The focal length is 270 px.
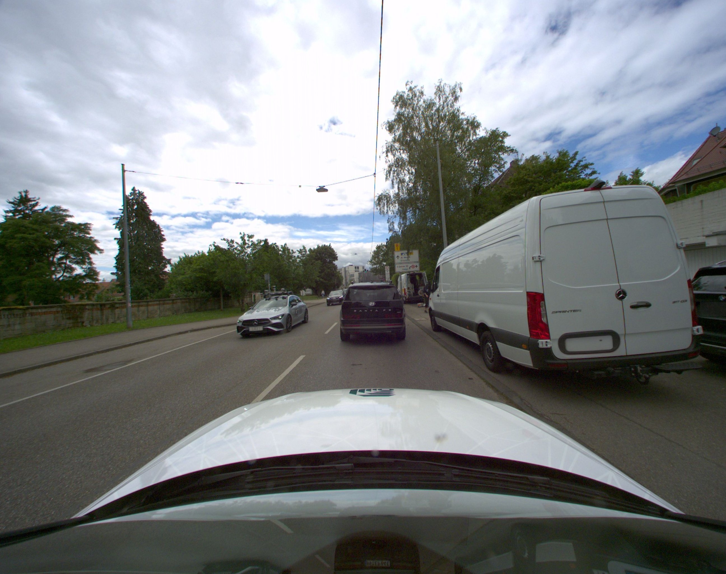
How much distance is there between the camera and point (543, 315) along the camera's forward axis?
3.32 m

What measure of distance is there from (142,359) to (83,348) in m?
3.70

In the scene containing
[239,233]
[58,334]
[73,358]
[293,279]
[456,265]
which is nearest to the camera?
[456,265]

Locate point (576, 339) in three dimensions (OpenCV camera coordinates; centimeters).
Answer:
(250, 64, 327)

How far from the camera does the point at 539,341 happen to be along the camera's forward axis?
330cm

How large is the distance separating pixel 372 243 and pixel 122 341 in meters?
21.9

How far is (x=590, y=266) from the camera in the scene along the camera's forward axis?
330cm

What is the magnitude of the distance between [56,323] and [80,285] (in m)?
39.6

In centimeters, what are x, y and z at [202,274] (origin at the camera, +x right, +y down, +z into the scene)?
(-1387, -90, 2280)

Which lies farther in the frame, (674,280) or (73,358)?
(73,358)

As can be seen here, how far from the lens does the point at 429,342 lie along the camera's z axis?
7.47m

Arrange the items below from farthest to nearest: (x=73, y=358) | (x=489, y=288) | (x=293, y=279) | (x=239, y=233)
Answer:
1. (x=293, y=279)
2. (x=239, y=233)
3. (x=73, y=358)
4. (x=489, y=288)

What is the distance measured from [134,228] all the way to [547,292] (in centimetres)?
5695

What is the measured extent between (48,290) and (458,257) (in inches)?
2089

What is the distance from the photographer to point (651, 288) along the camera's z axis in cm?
327

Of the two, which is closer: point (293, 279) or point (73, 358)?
point (73, 358)

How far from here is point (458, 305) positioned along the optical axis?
20.0ft

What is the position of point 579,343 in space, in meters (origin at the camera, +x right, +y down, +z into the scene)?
(2.54, 0.69, 3.25)

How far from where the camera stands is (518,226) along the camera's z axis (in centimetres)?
367

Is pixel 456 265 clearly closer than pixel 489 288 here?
No

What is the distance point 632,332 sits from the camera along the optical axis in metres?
3.23

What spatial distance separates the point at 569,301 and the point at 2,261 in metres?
55.7

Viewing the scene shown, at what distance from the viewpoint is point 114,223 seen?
1708 inches
